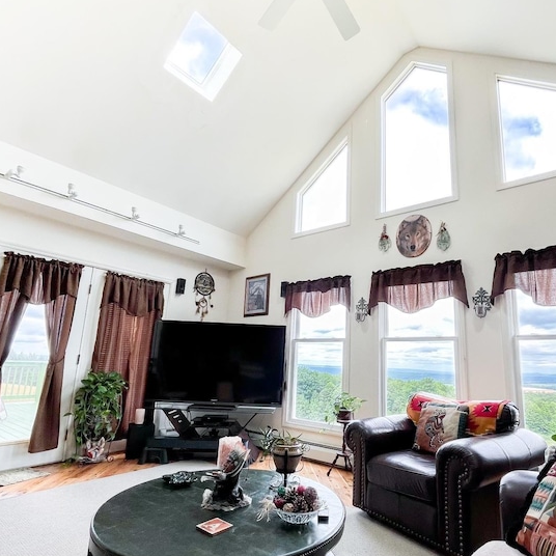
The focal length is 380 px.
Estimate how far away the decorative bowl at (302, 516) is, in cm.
159.5
